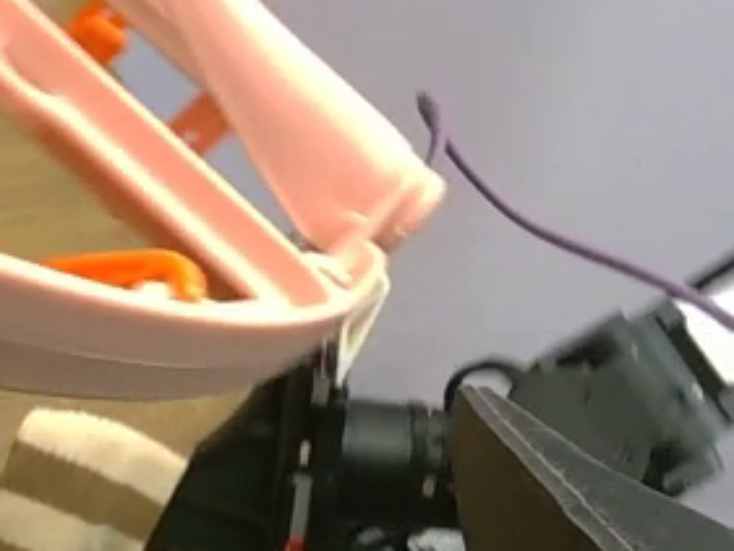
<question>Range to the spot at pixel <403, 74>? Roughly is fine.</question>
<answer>101 cm or so.</answer>
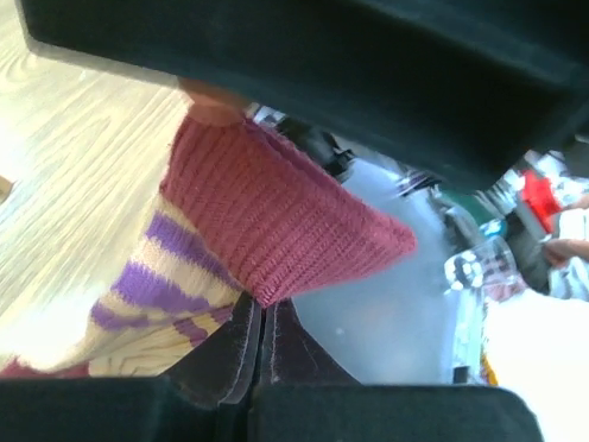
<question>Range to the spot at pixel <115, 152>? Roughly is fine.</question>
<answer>45 cm or so.</answer>
